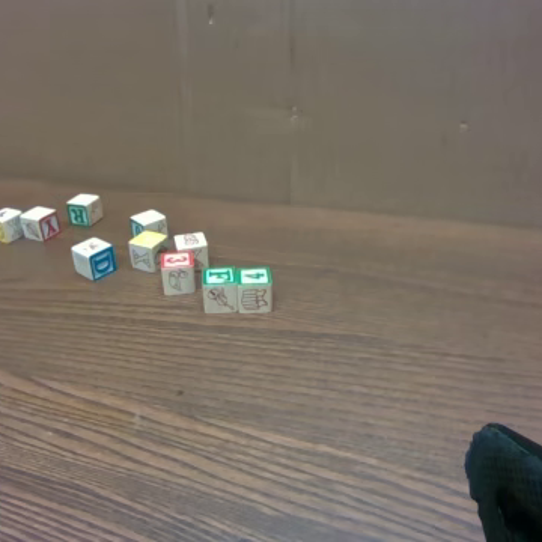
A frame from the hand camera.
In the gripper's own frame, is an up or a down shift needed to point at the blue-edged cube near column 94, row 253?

Down

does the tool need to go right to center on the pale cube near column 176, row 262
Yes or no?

No

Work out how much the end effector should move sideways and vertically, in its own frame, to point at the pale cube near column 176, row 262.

60 mm left, 114 mm down

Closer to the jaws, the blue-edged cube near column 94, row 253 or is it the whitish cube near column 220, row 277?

The whitish cube

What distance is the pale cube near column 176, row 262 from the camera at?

457 mm

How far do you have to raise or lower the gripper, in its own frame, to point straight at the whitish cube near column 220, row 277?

114 mm down

